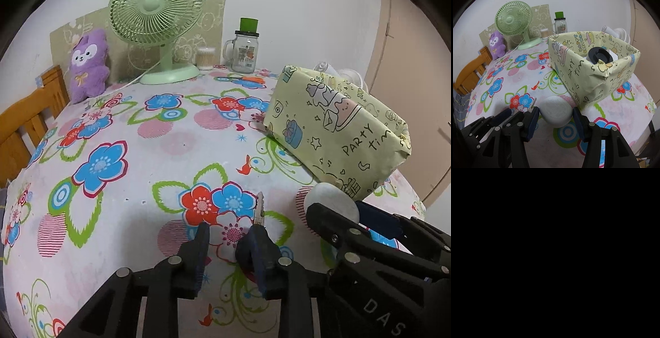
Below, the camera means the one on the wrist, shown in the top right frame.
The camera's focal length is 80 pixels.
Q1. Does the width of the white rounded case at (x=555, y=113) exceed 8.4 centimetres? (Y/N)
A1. N

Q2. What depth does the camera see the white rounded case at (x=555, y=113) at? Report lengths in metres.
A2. about 0.11 metres

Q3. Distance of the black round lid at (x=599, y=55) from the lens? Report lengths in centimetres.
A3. about 16 centimetres

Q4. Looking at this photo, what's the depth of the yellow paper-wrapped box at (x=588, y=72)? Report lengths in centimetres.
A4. about 7 centimetres

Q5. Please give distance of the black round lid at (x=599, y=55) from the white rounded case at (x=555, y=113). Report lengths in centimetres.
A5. about 16 centimetres

